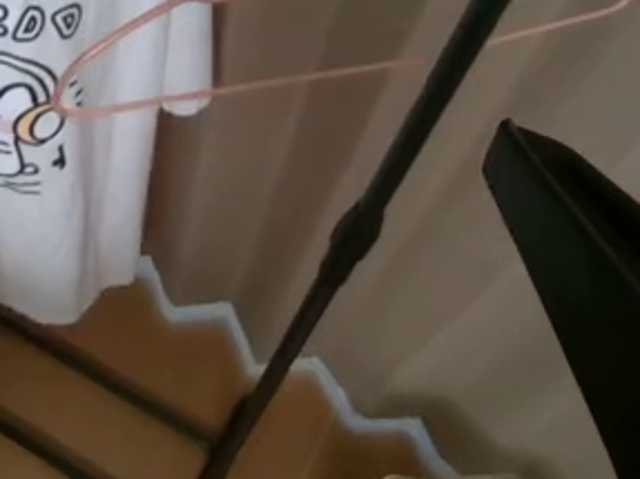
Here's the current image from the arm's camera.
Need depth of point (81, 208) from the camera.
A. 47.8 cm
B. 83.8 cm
B
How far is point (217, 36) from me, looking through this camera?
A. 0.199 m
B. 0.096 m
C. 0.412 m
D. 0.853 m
D
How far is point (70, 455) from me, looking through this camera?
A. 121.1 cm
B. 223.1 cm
A
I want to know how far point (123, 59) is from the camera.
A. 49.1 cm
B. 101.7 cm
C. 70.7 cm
C
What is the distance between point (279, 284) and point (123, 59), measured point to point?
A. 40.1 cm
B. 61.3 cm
B
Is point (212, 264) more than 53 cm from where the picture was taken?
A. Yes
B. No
A
